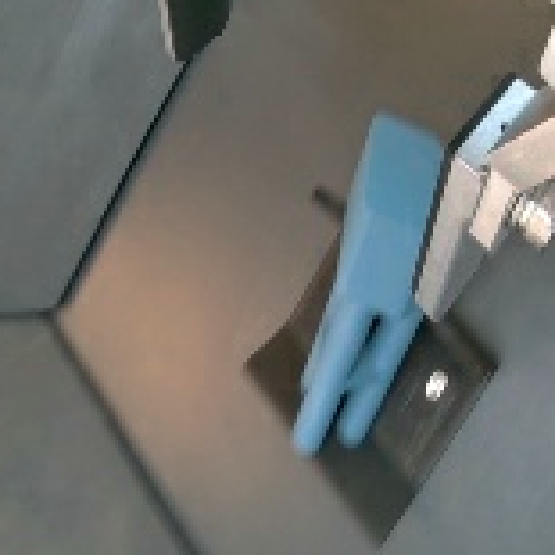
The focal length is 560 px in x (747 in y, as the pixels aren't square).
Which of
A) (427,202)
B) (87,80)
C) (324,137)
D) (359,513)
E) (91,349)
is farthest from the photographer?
(91,349)

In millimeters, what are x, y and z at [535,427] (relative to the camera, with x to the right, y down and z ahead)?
(153, 67, 332)

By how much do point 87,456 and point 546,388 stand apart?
0.332 metres

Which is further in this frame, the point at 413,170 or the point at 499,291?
the point at 499,291

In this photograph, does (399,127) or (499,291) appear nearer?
(399,127)

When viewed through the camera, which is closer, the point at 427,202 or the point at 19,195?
the point at 427,202

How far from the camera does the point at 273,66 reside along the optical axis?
416 mm

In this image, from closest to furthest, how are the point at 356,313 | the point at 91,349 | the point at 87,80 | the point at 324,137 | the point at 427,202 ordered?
the point at 427,202 → the point at 356,313 → the point at 324,137 → the point at 87,80 → the point at 91,349

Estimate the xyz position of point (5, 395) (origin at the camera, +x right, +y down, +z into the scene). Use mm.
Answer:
(-222, 72, 457)

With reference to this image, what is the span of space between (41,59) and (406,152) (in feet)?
0.989

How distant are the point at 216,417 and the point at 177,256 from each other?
10.0cm

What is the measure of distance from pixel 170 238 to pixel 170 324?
0.168ft

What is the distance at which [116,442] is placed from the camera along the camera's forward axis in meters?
0.450

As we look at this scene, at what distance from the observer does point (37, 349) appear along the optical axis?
47.9cm

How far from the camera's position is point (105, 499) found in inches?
16.84

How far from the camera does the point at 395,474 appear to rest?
0.354m

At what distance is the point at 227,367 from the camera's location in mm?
420

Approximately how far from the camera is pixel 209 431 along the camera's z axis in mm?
424

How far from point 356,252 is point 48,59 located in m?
0.300

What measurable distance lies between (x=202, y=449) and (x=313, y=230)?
0.492ft

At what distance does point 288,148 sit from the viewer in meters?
0.407

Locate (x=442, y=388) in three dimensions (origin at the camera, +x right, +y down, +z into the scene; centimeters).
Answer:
(10.1, 5.1, 34.3)

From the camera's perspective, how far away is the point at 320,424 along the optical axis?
32.7cm
